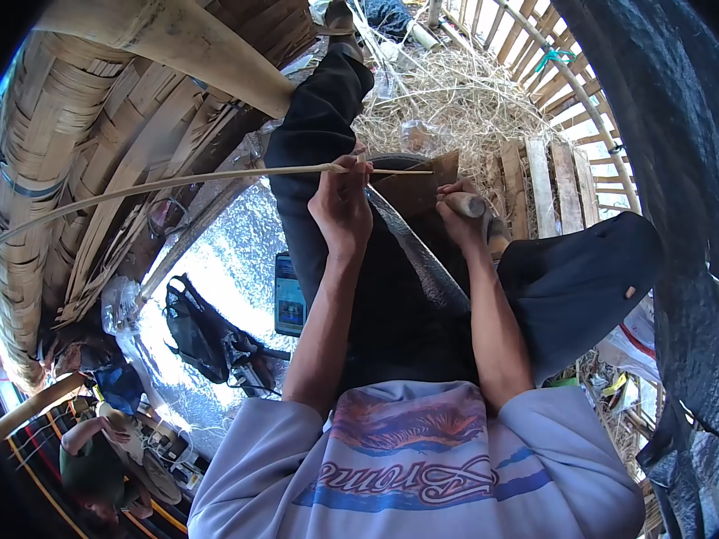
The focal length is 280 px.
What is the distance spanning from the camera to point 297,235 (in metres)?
0.379

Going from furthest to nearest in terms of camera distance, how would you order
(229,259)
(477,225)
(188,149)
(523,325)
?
(229,259), (188,149), (477,225), (523,325)

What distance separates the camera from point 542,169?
68.0cm

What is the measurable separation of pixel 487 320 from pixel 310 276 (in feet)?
0.863

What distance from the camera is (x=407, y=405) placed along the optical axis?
0.989 feet

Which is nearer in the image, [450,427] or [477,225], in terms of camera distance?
[450,427]

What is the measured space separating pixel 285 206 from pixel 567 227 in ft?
2.729

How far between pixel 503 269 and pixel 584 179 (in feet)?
1.915

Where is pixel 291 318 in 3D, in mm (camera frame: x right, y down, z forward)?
(-145, 104, 566)

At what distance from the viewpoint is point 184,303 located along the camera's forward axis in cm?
59.4

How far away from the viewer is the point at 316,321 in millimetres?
356

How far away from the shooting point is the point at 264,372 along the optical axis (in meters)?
0.606

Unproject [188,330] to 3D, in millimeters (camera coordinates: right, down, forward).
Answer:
(-444, 156, 602)

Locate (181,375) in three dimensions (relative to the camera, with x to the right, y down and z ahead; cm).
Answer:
(-56.6, 33.1, 69.0)

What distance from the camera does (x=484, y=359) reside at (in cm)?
35.4

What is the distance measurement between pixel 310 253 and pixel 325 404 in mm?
210

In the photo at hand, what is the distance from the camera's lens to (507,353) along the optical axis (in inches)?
12.84

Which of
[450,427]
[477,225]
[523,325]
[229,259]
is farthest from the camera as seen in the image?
[229,259]

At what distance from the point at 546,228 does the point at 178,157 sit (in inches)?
38.14

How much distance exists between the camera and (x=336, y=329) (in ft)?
1.152

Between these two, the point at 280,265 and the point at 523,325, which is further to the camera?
the point at 280,265

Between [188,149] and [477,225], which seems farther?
[188,149]

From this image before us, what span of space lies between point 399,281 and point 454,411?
235 millimetres
